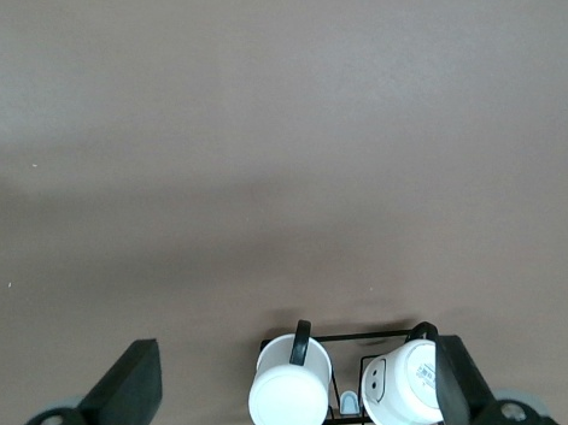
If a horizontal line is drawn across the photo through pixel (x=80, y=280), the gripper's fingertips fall below it.
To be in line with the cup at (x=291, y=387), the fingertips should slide 2.8 cm to the left.
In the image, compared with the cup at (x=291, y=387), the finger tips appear higher.
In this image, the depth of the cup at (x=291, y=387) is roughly 50.1 cm.
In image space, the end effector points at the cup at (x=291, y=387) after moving down.
